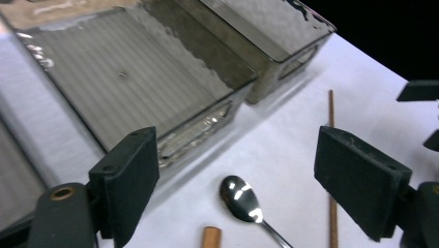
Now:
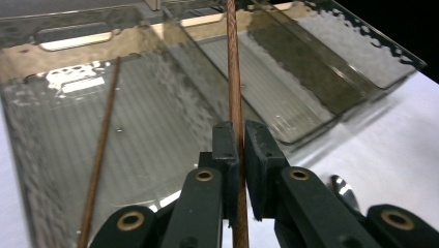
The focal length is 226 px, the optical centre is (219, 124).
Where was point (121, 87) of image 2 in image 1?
out of view
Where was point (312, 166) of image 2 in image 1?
[205, 167]
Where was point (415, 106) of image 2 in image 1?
[335, 76]
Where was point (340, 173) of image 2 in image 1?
[241, 170]
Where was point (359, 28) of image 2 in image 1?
out of view
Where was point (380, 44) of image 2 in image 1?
[292, 9]
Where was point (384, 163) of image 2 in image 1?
[296, 148]
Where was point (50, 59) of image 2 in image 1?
out of view
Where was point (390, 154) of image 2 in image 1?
[304, 136]
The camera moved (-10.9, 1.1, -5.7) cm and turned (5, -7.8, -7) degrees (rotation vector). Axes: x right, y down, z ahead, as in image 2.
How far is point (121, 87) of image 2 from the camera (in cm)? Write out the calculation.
Same point in image 1: out of view, so can't triangulate
Depth by eye ≈ 30.6 cm
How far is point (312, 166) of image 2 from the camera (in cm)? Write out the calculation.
Same point in image 1: (205, 167)
Lens distortion: small
Corrected for the turn = (205, 167) rotated by (-5, 7.8, 7) degrees = (229, 188)
Disparity in x = 229 - 312 = -83 px
Pixels from centre = 229 - 219 = 10 px
Depth = (focal length · move right - pixels from centre · move ahead) / disparity = (226 · (-10.9) - 10 · (-5.7)) / (-83) = (-2463.4 - (-57)) / (-83) = -2406.4 / (-83) = 29.0 cm
